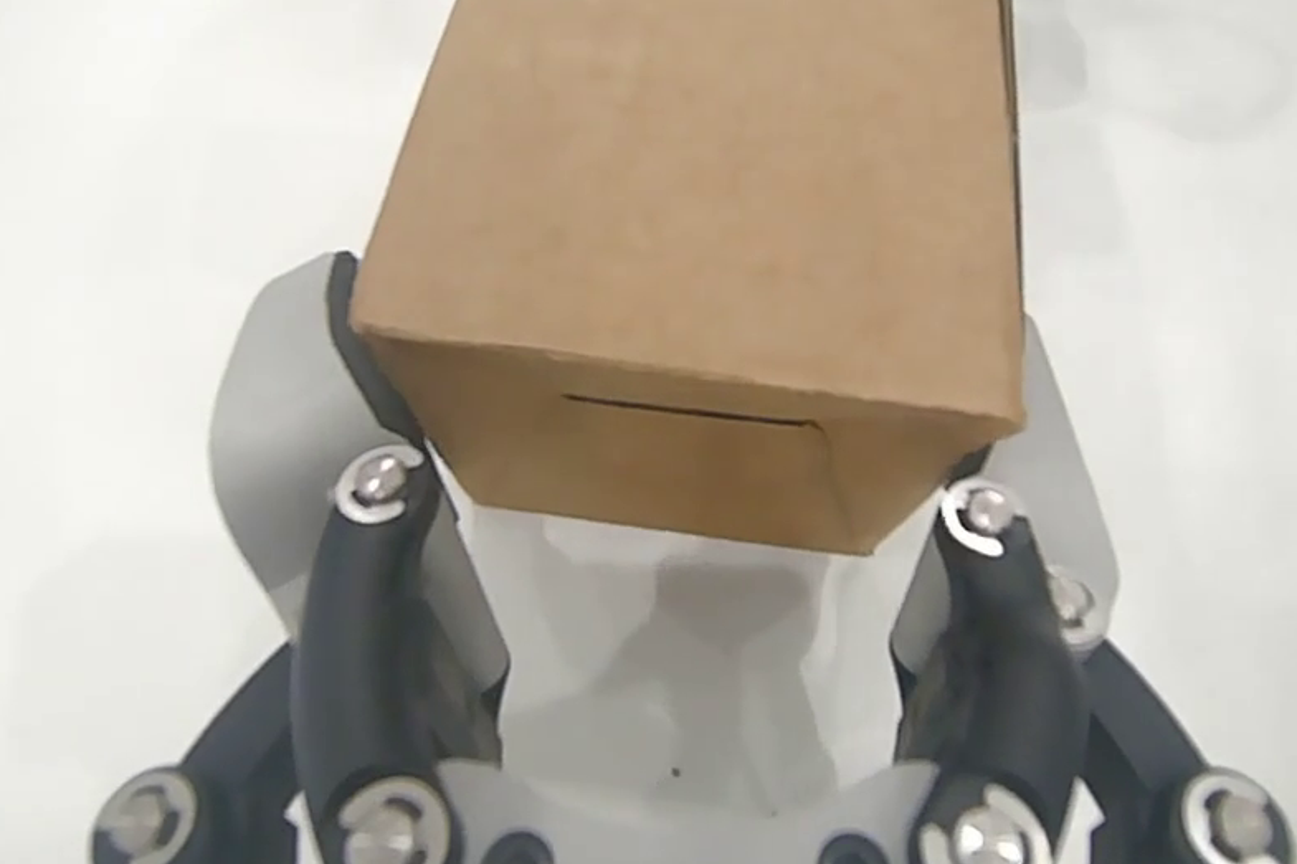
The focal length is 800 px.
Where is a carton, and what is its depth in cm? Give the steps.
Position in the image: (712, 172)
Endpoints: (383, 206), (1022, 228)
Span in the image = sqrt((1022 - 383)^2 + (228 - 206)^2) = 639 px
True span ≈ 7.9 cm
Distance from the camera = focal length * true span / span in the image = 800 * 7.9 / 639 = 9.9 cm
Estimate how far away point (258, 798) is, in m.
0.074
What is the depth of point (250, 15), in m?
0.218
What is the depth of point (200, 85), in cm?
20.5
